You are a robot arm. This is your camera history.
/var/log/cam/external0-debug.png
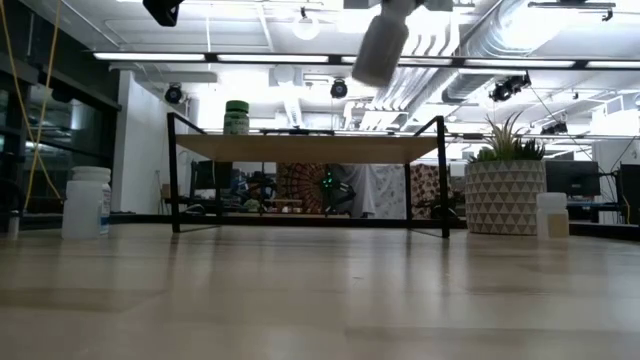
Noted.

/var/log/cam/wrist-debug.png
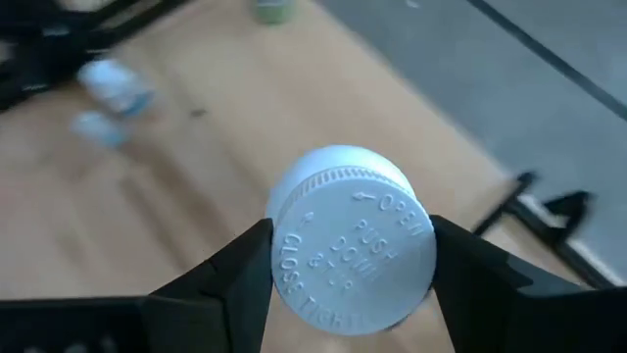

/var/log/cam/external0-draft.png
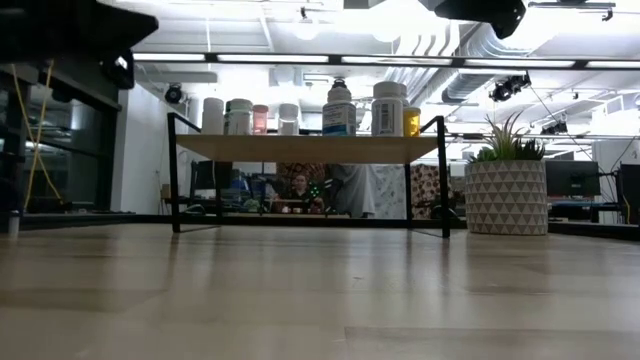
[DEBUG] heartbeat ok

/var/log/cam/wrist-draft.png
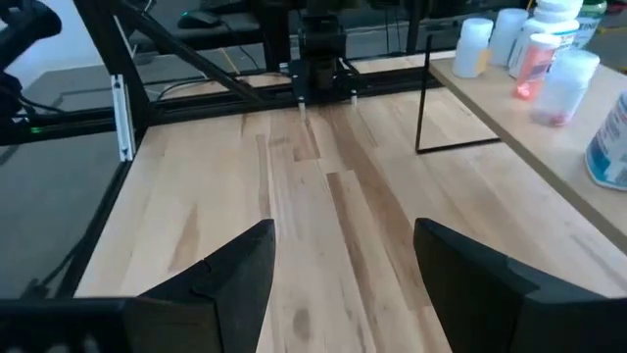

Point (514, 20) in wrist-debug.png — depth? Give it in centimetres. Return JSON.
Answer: {"answer_cm": 144.3}
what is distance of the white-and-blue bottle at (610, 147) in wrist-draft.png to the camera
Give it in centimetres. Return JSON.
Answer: {"answer_cm": 22.4}
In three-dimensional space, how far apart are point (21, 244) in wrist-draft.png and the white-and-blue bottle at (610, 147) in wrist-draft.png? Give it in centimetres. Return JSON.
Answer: {"answer_cm": 62.5}
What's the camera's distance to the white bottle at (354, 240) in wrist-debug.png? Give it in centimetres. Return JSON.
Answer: {"answer_cm": 9.2}
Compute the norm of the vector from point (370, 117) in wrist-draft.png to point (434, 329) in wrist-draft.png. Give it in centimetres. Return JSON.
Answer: {"answer_cm": 39.2}
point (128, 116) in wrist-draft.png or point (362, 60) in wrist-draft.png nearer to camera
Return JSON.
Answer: {"answer": "point (128, 116) in wrist-draft.png"}
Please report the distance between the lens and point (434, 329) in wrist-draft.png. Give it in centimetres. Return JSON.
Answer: {"answer_cm": 30.2}
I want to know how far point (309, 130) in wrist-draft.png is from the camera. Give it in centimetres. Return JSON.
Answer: {"answer_cm": 57.2}
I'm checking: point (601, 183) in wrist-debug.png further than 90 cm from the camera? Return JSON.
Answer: {"answer": true}
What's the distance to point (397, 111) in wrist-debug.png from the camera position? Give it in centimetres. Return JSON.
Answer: {"answer_cm": 34.4}
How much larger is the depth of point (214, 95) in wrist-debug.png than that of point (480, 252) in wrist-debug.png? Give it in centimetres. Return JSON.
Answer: {"answer_cm": 27.1}
